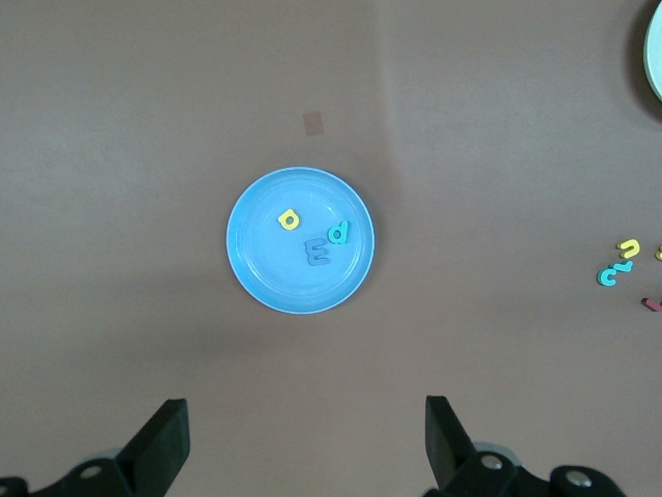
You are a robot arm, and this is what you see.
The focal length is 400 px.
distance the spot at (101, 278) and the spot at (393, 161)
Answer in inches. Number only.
17

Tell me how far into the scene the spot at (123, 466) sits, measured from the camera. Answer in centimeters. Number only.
11

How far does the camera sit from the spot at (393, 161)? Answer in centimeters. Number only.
54

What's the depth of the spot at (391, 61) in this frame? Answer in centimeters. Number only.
52

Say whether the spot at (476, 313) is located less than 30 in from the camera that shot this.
yes

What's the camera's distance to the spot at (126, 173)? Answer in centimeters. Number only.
55

